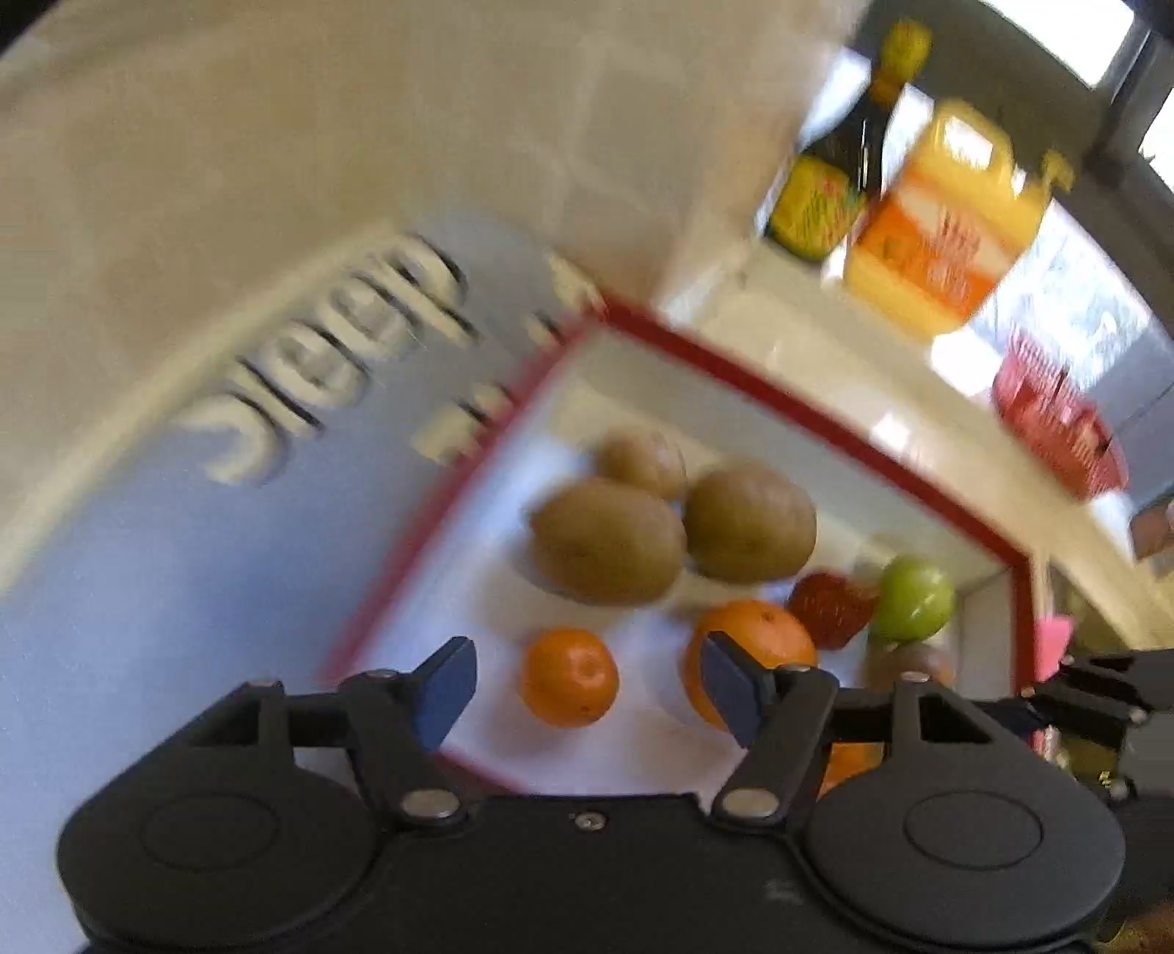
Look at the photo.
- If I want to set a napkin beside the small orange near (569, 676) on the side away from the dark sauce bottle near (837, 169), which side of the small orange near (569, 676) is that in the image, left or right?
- Left.
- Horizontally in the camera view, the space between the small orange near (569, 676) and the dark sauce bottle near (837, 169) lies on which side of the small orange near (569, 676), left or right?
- Right.
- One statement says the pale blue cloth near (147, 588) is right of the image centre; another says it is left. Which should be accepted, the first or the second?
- The second.
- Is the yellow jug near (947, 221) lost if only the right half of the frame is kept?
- No.
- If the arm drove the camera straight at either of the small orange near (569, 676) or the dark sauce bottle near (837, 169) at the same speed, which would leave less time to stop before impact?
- The small orange.
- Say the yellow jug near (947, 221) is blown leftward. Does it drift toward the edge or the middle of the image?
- The middle.
